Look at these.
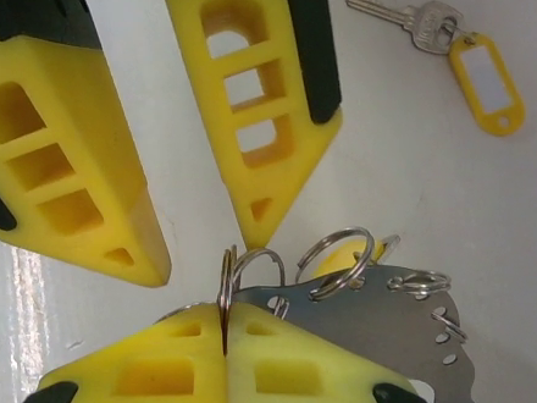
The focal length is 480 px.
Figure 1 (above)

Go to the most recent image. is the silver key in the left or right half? right
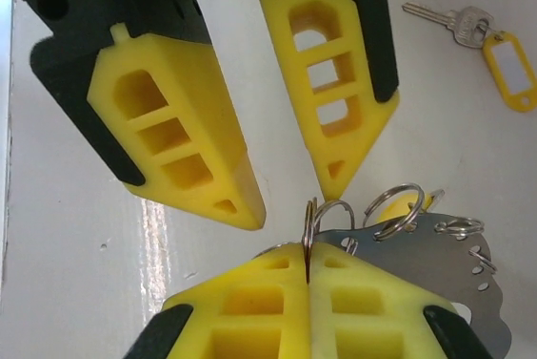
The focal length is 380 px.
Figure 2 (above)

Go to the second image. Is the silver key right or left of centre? right
